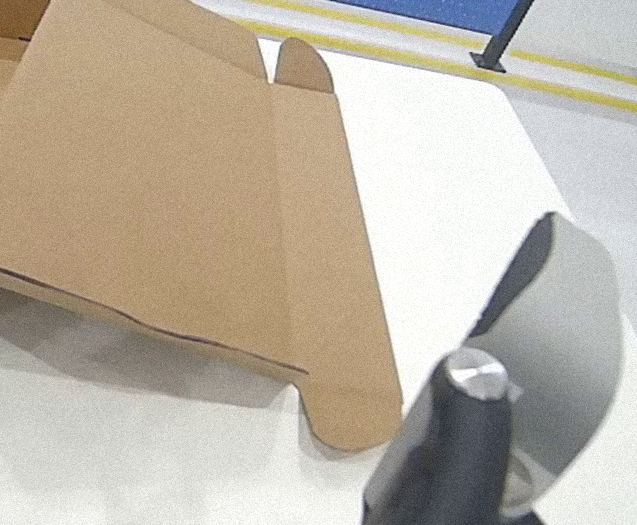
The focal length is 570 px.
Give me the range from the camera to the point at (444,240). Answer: 45.8 centimeters
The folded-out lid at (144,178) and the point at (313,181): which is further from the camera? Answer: The point at (313,181)
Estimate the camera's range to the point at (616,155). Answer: 237.0 centimeters
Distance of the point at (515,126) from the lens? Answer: 60.1 centimeters
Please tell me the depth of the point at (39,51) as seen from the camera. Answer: 34.7 centimeters
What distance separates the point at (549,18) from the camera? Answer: 258.3 centimeters
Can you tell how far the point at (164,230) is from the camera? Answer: 31.6 centimeters
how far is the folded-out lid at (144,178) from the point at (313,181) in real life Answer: 15.1 centimeters
